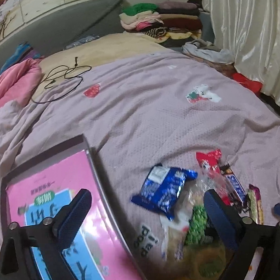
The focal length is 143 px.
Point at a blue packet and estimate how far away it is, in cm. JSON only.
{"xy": [166, 193], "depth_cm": 16.0}
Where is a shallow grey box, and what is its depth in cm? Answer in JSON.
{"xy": [76, 169], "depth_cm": 21.0}
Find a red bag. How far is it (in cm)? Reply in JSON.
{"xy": [247, 82], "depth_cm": 95.1}
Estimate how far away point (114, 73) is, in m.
0.409
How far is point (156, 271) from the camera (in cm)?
12.9
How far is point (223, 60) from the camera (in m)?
0.924
